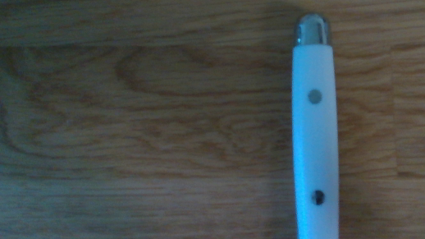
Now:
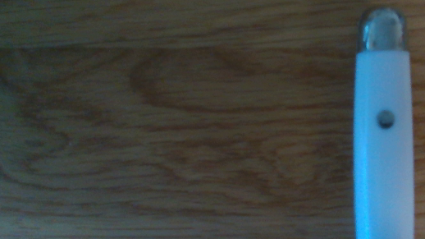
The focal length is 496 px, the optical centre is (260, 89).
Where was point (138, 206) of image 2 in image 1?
[120, 171]
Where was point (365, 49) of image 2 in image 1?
[299, 44]
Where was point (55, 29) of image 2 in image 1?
[57, 32]
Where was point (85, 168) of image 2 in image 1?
[79, 141]
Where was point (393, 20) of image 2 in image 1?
[319, 23]
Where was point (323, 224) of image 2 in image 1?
[268, 183]
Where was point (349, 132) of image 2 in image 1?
[288, 111]
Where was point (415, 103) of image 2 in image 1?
[339, 88]
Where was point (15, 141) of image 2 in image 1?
[23, 120]
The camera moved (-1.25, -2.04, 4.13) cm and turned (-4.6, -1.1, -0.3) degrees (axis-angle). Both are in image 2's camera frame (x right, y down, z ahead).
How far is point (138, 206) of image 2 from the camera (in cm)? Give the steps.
In image 1: (120, 171)
Lens distortion: small
Without the rotation = (120, 171) rotated by (4.6, 1.1, 0.3) degrees = (131, 130)
Parallax in y = 130 − 206 = -76 px
Pixels from centre = 130 − 89 = 41 px
Depth = (focal length × move down − pixels from centre × move ahead) ÷ parallax = (496 × (-2.04) − 41 × 4.13) ÷ (-76) = (-1011.84 − 169.33) ÷ (-76) = -1181.17 ÷ (-76) = 15.5 cm
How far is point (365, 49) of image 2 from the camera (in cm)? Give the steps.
In image 1: (299, 44)
Lens distortion: small
Without the rotation = (299, 44) rotated by (4.6, 1.1, 0.3) degrees = (309, 4)
Parallax in x = 309 − 365 = -56 px
Pixels from centre = 309 − 260 = 49 px
Depth = (focal length × move right − pixels from centre × move ahead) ÷ parallax = (496 × (-1.25) − 49 × 4.13) ÷ (-56) = (-620 − 202.37) ÷ (-56) = -822.37 ÷ (-56) = 14.7 cm
